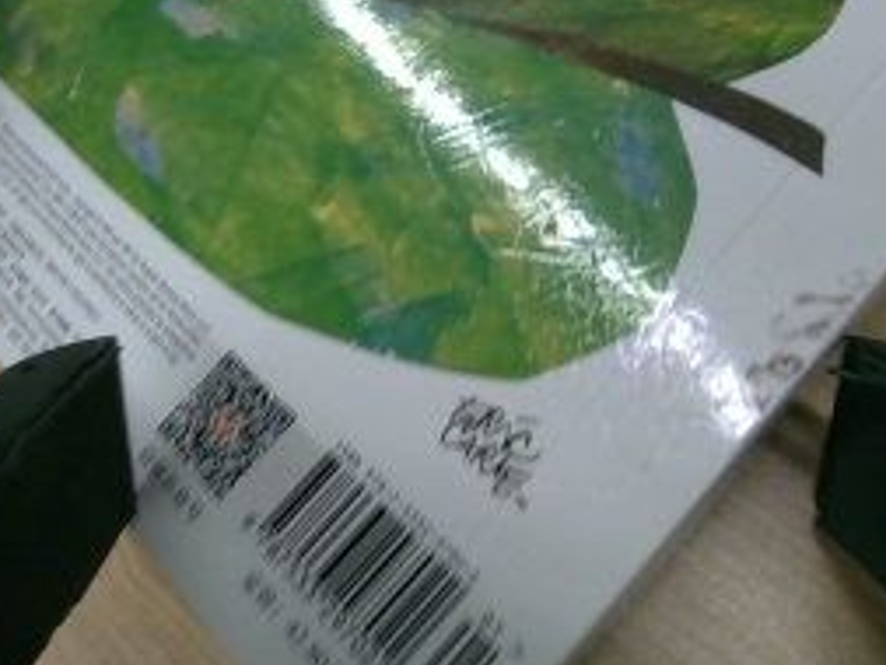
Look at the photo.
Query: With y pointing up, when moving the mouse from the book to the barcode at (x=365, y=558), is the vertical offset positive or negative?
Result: Negative.
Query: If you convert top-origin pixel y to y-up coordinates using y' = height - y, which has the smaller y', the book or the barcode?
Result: The barcode.
